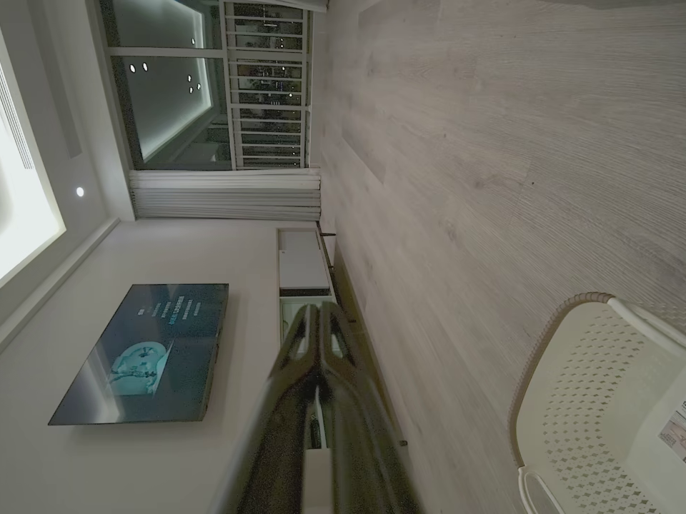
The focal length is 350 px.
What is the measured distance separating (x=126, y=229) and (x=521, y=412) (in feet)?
13.306

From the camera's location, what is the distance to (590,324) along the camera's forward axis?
1.496 feet

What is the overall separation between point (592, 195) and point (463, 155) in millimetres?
439

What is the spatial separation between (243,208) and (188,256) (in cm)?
100.2

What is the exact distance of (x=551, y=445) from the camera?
52.8 centimetres

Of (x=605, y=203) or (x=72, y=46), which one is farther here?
(x=72, y=46)

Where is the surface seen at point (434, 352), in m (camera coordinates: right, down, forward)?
(0.297, 0.315, 1.198)

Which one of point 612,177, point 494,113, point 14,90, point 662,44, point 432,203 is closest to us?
point 662,44

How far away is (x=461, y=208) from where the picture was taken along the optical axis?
1.000 meters

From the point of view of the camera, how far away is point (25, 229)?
9.372ft

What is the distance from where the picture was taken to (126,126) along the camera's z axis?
3.941 metres

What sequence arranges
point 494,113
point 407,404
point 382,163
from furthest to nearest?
point 382,163 > point 407,404 > point 494,113

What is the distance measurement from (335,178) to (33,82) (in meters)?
2.864

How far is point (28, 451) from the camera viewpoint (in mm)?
1499

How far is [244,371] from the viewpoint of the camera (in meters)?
2.030

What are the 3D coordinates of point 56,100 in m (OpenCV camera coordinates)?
(-2.774, -1.524, 3.199)

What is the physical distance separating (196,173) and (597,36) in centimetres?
388.8

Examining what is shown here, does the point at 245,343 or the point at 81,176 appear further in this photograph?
the point at 81,176

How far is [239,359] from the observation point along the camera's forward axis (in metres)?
2.111

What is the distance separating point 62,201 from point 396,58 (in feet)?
10.820

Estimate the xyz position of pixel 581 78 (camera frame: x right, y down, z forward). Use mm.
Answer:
(388, -291, 599)

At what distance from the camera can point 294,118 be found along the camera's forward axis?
13.386 ft

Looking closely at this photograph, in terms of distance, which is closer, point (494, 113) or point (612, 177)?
point (612, 177)
